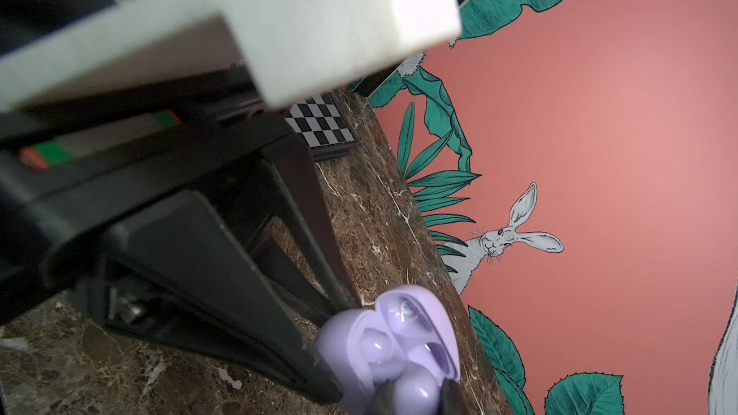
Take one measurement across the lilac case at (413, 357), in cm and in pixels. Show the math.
Real size ≈ 4.3 cm
Edges: (342, 387), (455, 340)
Size in the image = sqrt((455 - 342)^2 + (387 - 340)^2) = 122 px
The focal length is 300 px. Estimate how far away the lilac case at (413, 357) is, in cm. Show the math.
Depth = focal length * real size / size in the image = 300 * 4.3 / 122 = 10.6 cm
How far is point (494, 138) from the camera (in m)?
0.758
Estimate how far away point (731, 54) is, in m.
0.547
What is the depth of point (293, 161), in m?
0.107
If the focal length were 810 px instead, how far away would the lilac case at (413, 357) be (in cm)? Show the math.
Depth = focal length * real size / size in the image = 810 * 4.3 / 122 = 28.5 cm
